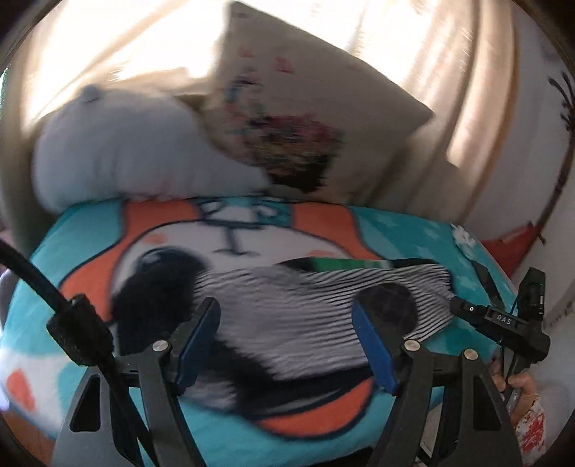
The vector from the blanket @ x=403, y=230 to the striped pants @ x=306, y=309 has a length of three hundred forty-five millimetres.
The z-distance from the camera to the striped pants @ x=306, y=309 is two hundred thirty millimetres.
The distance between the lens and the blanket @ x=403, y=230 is four hundred fifty-three millimetres.
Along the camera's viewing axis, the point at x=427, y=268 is three hundred fourteen millimetres out.
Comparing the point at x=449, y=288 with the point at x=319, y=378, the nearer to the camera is the point at x=319, y=378.
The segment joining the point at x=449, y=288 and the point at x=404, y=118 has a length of two hundred ninety-eight millimetres.
